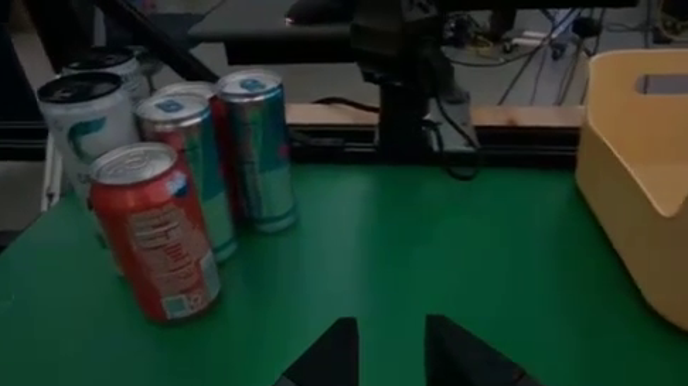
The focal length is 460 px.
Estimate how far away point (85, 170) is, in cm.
32.1
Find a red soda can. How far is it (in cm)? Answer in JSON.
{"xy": [200, 89], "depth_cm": 37.5}
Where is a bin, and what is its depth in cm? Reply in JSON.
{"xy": [681, 150], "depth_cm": 47.6}
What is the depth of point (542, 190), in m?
0.471
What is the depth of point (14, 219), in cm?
204.9
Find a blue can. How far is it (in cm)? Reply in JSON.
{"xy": [251, 89], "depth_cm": 35.9}
